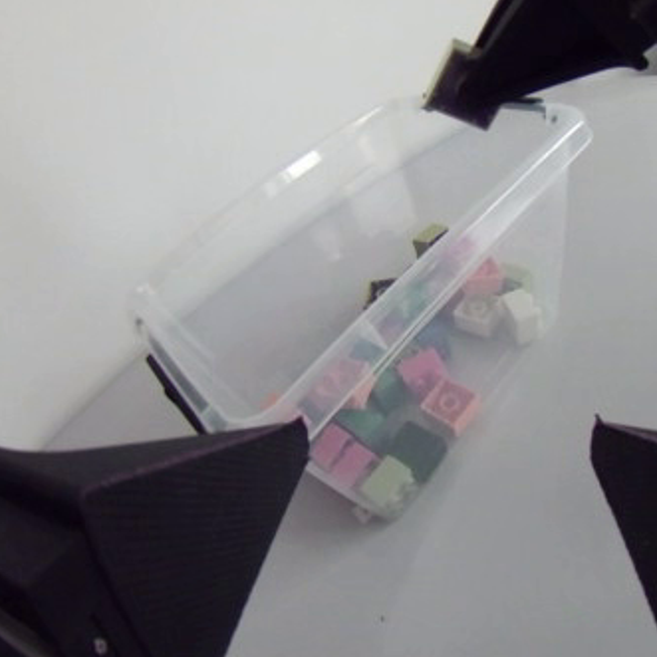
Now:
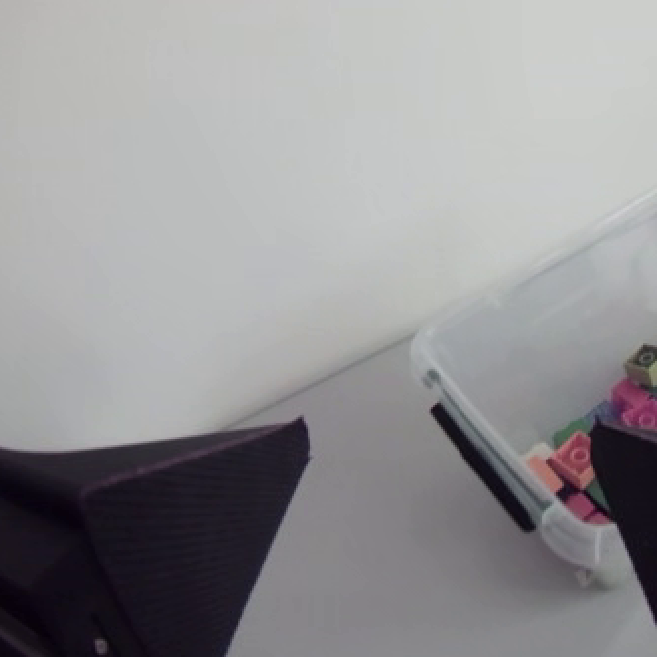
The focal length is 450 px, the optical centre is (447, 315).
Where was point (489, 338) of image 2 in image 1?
[202, 283]
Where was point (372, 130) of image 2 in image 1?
[120, 118]
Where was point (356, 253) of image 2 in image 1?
[120, 242]
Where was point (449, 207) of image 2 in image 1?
[201, 181]
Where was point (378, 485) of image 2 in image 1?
hidden
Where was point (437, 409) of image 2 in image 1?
[152, 359]
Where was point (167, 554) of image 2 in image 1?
on the gripper
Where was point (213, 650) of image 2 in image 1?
on the gripper
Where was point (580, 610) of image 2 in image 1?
[367, 548]
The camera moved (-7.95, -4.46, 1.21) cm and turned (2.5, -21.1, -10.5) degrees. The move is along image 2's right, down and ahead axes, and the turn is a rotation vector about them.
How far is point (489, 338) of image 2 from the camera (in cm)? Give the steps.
Same point in image 1: (202, 283)
Lens distortion: too large to triangulate
Depth: about 30.2 cm
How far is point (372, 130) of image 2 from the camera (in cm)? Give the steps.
Same point in image 1: (120, 118)
Lens distortion: too large to triangulate
Depth: about 46.0 cm
